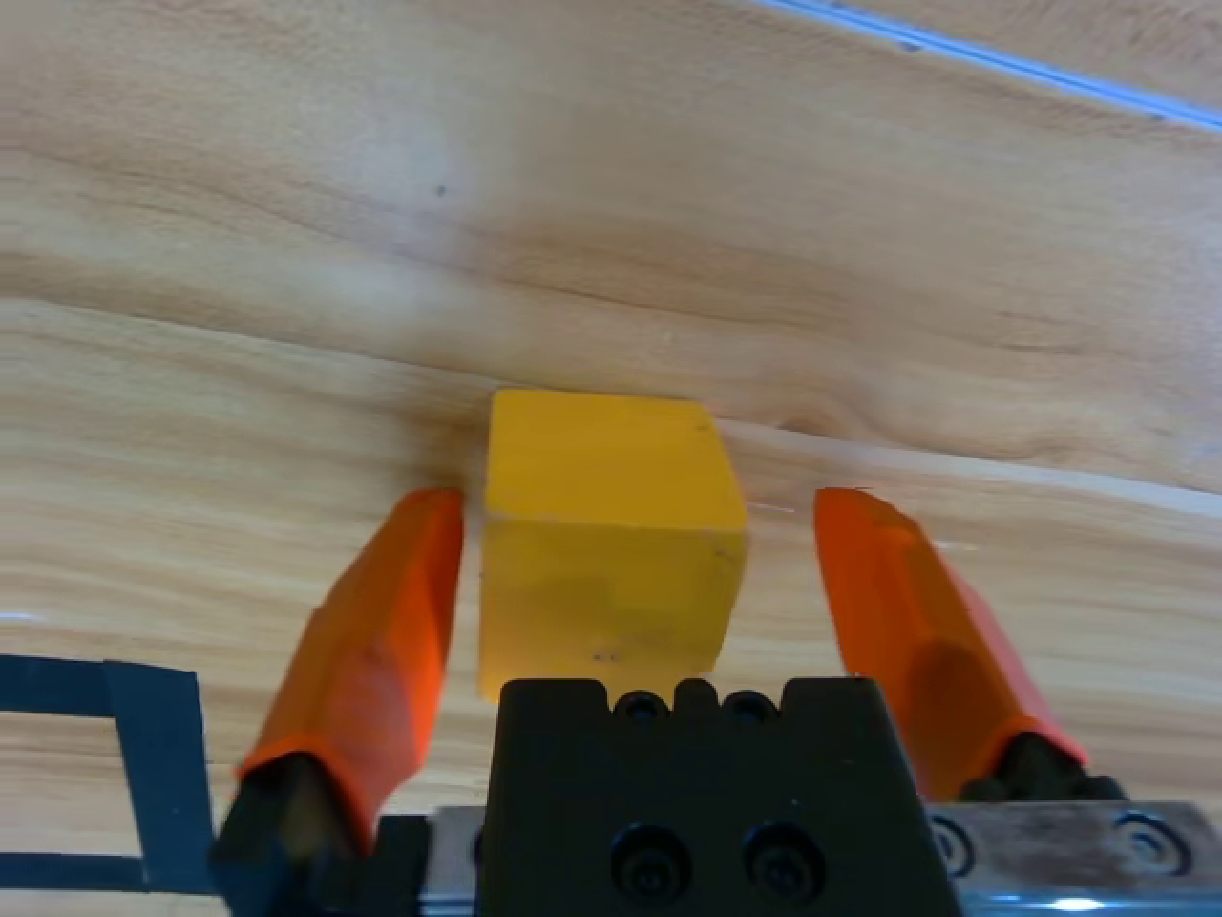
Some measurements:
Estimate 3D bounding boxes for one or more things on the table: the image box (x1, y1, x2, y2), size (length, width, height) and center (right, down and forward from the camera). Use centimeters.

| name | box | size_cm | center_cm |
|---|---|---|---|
| yellow cube | [479, 390, 747, 699] | [3.8, 3.8, 3.5] | [-0.2, 1.3, 12.9] |

